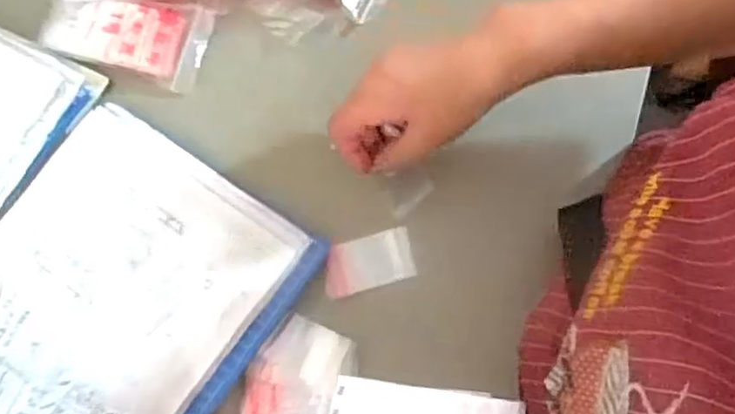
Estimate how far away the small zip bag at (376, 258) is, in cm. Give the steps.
Edge pixels: (326, 275), (412, 250)
Actual size ≈ 6.9 cm
Apparent size = √((412 − 326)² + (275 − 250)²) = 90 px
Focal length ≈ 610 px
Distance from the camera = focal length × actual size ÷ apparent size = 610 × 6.9 ÷ 90 = 46.8 cm
